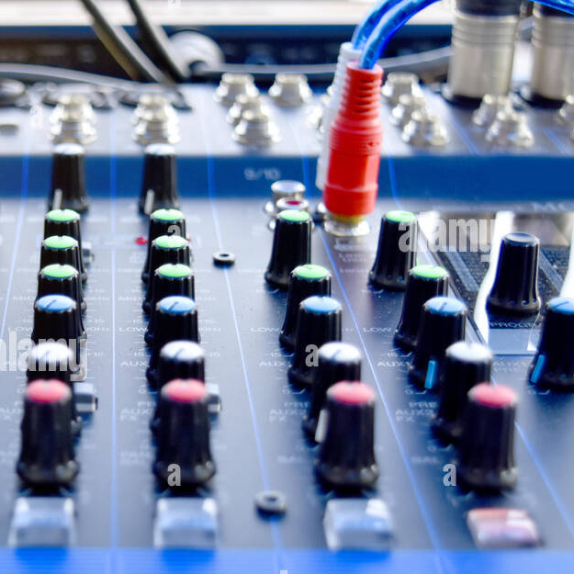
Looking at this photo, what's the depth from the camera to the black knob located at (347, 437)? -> It's 11.4 in away.
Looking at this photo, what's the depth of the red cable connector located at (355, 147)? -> It's 15.1 in away.
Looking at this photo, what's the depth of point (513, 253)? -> It's 13.4 in away.
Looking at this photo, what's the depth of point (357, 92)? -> It's 15.0 in away.
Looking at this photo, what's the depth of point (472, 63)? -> It's 17.9 in away.
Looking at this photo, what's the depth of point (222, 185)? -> It's 16.7 in away.
